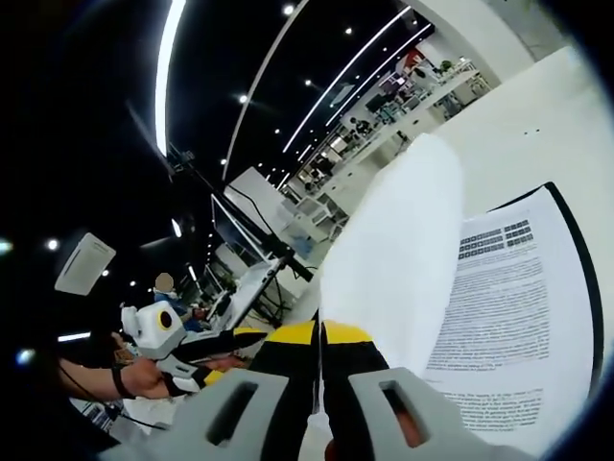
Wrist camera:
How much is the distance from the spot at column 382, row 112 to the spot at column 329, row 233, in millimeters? approx 3823 millimeters
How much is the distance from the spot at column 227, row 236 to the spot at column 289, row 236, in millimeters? approx 3599 millimeters
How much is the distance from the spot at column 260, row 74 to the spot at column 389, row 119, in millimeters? approx 3846 millimeters
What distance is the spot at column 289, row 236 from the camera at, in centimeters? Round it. Approximately 425 centimeters.
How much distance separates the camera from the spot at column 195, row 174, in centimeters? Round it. About 62 centimeters from the camera.
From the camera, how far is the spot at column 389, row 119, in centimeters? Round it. Its depth is about 462 centimeters.
